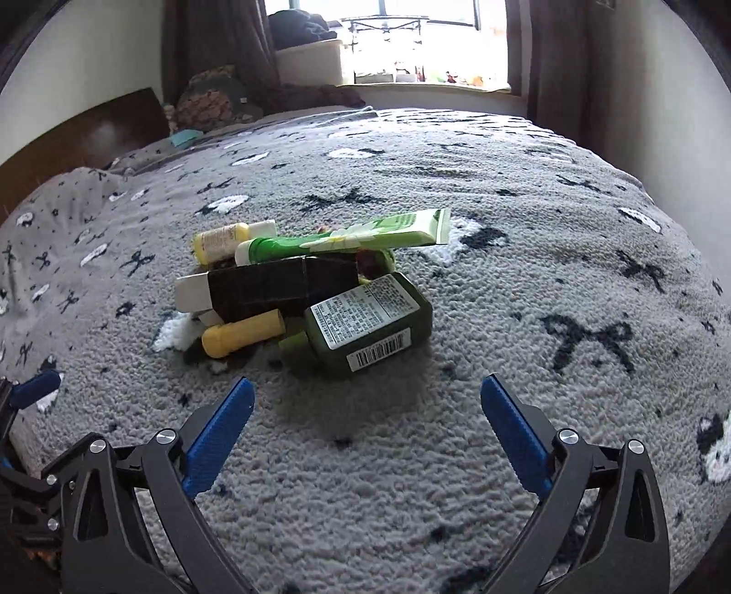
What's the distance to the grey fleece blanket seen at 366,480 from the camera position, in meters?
About 0.102 m.
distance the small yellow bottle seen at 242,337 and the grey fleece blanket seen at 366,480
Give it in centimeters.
About 10.7 cm.
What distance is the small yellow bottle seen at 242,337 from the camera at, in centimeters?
About 15.7 cm.
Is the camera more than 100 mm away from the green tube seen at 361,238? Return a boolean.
True
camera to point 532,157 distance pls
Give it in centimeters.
About 39.3 cm.
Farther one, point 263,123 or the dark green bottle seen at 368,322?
Point 263,123.
